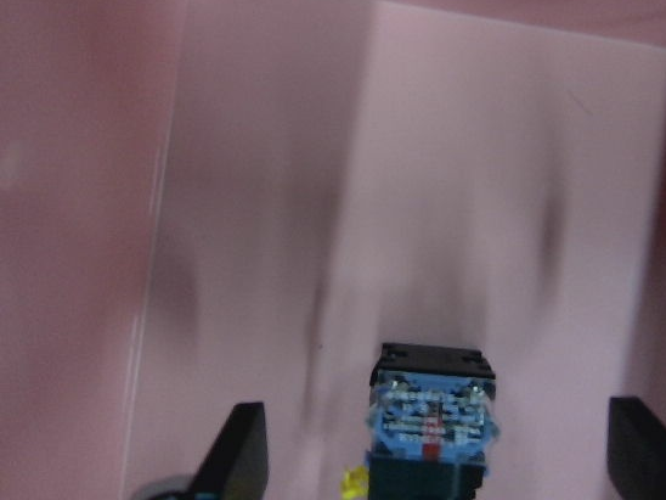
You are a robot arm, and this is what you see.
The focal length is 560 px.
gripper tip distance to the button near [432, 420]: 0.8 centimeters
